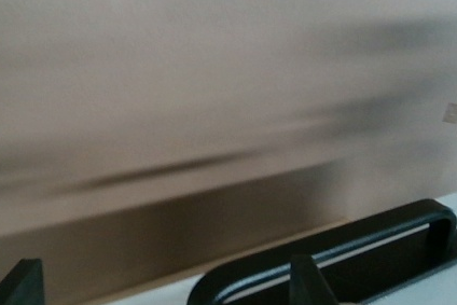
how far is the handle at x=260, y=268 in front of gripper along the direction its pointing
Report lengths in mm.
48 millimeters
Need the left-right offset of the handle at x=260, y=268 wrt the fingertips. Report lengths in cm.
Right: 4.4 centimeters
